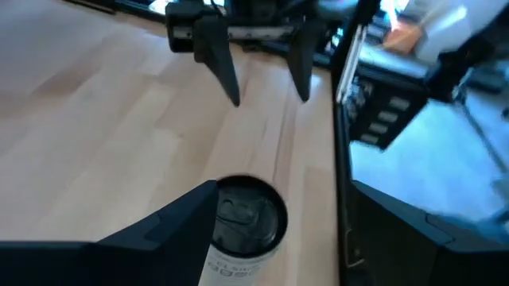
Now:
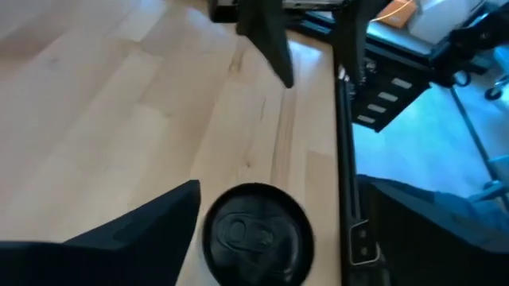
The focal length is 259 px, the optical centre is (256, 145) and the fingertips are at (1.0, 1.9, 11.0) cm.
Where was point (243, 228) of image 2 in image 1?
[231, 206]
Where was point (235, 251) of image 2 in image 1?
[224, 222]
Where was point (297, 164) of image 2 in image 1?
[297, 177]
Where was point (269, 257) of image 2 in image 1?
[250, 227]
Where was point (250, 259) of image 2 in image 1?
[236, 228]
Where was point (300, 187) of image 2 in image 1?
[299, 197]
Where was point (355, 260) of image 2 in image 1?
[349, 262]
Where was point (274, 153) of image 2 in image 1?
[275, 167]
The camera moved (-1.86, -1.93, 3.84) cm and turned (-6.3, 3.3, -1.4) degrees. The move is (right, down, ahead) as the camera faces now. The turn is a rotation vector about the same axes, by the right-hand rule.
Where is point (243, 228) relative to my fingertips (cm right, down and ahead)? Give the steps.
In image 1: (231, 206)
Lens distortion: small
With the camera's turn undone = (231, 206) rotated by (6.3, -3.3, 1.4) degrees = (215, 176)
Disparity in y = 176 - 228 = -52 px
Pixels from centre = 176 - 145 = 31 px
Depth = (focal length * move down - pixels from centre * move ahead) / disparity = (259 * (-1.93) - 31 * 3.84) / (-52) = (-499.87 - 119.04) / (-52) = -618.91 / (-52) = 11.9 cm
Right of the camera = (x - centre x) * depth / focal length = (243 - 256) * 11.9 / 259 = -0.6 cm
Down from the camera = (y - centre y) * depth / focal length = (228 - 145) * 11.9 / 259 = 3.8 cm
Offset = (right, down, depth) - fingertips = (-0.6, 3.8, 11.9) - (1.0, 1.9, 11.0) = (-1.6, 1.9, 0.9) cm
Would closing now pinch that exact spot? no
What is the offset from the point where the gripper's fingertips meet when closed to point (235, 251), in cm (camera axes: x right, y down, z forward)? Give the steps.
In image 1: (224, 222)
Lens distortion: small
With the camera's turn undone = (224, 222) rotated by (6.3, -3.3, 1.4) degrees = (208, 191)
Disparity in y = 191 - 251 = -60 px
Pixels from centre = 191 - 145 = 46 px
Depth = (focal length * move down - pixels from centre * move ahead) / disparity = (259 * (-1.93) - 46 * 3.84) / (-60) = (-499.87 - 176.64) / (-60) = -676.51 / (-60) = 11.3 cm
Right of the camera = (x - centre x) * depth / focal length = (235 - 256) * 11.3 / 259 = -0.9 cm
Down from the camera = (y - centre y) * depth / focal length = (251 - 145) * 11.3 / 259 = 4.6 cm
Offset = (right, down, depth) - fingertips = (-0.9, 4.6, 11.3) - (1.0, 1.9, 11.0) = (-1.9, 2.7, 0.3) cm
Would closing now pinch that exact spot? no
